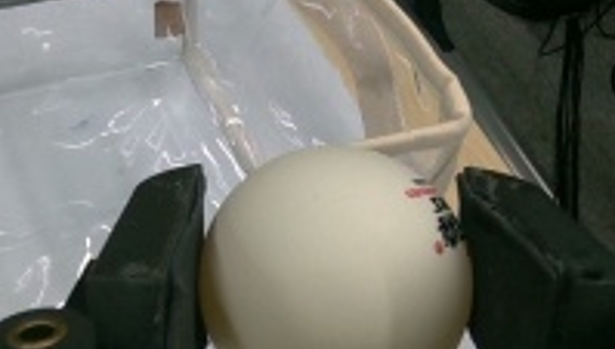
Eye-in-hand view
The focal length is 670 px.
Q: How far back from the lens is the small off-white ping-pong ball at (335, 282)?
A: 8.7 centimeters
Q: Measured from the camera, is the spot at (258, 344) farther than the spot at (122, 118)?
A: no
Q: Are the camera and the spot at (384, 50) separated by more than 10 centimeters?
A: yes
Q: Depth check: which is nearer the camera, the spot at (156, 54) or the spot at (539, 140)?
A: the spot at (156, 54)
Q: How far away from the viewer does the spot at (13, 168) sit?
A: 36.7 centimeters
Q: Give the depth of the spot at (211, 180) relative to the camera.
A: 39.9 centimeters
